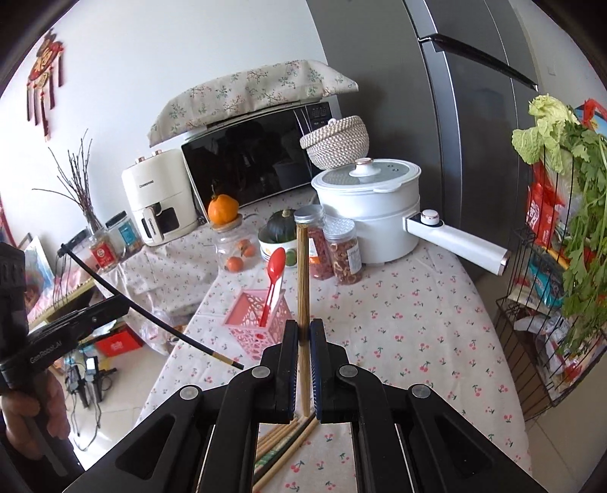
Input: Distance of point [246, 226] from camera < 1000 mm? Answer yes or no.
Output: yes
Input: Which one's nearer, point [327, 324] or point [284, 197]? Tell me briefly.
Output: Point [327, 324], I think.
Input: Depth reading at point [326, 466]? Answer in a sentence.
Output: It's roughly 197 mm from the lens.
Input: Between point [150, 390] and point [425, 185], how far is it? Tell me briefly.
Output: Roughly 1209 mm in a straight line.
